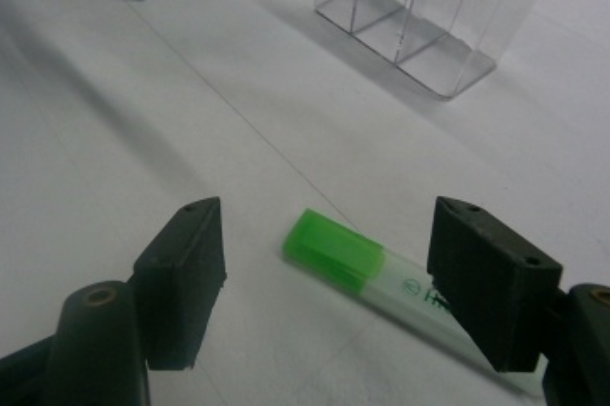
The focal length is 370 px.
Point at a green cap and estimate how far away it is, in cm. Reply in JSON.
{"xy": [322, 246], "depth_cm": 16.0}
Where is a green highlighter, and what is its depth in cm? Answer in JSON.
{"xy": [356, 264], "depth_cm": 15.6}
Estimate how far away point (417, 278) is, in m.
0.15
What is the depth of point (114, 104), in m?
0.22
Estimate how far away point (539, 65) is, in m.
0.24
